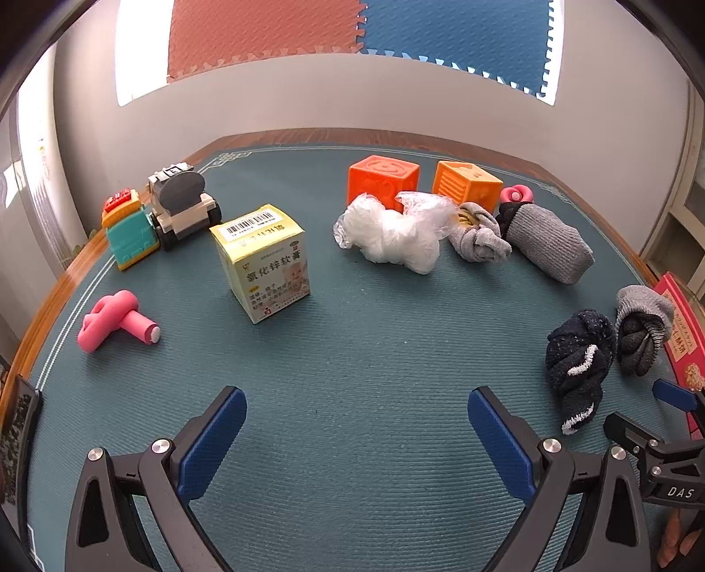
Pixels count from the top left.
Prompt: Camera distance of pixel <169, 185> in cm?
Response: 17.8

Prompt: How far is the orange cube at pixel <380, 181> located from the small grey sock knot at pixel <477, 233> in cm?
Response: 9.6

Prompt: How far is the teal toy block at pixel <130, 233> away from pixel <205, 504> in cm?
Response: 24.1

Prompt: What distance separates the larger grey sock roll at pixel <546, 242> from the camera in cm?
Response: 20.1

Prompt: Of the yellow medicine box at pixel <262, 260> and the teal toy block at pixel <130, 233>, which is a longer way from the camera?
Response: teal toy block

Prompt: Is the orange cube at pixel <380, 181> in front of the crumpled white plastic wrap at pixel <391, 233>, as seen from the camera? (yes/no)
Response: No

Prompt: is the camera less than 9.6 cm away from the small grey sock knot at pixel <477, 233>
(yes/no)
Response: No

